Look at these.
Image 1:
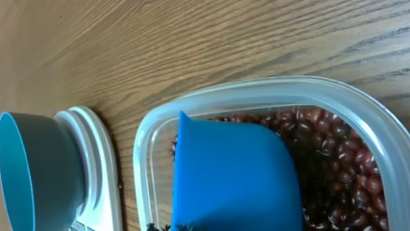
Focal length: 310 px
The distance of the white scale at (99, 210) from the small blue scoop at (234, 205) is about 12 inches.
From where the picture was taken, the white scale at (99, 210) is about 15 inches away.
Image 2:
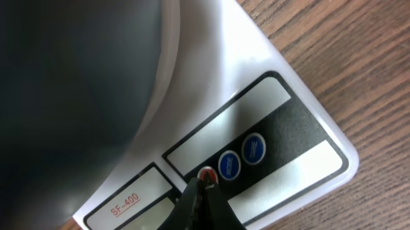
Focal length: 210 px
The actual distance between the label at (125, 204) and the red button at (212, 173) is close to 2 inches.
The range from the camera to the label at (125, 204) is 5 inches.
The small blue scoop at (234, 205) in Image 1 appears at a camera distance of 4 inches.
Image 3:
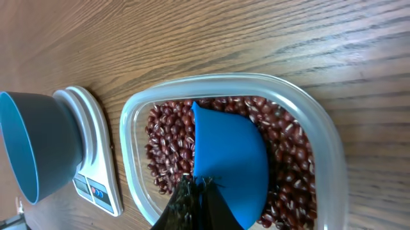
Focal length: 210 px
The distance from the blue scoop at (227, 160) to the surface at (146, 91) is 3 inches.
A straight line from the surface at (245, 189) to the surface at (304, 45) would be 4 inches long.
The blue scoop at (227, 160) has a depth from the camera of 4 inches.
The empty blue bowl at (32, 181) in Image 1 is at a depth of 11 inches.
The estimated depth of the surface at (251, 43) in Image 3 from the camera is 7 inches.
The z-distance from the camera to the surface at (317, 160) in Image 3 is 3 inches.
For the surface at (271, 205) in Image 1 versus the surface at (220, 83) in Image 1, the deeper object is the surface at (220, 83) in Image 1.
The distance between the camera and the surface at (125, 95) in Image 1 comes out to 14 inches.
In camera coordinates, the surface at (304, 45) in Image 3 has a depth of 6 inches.
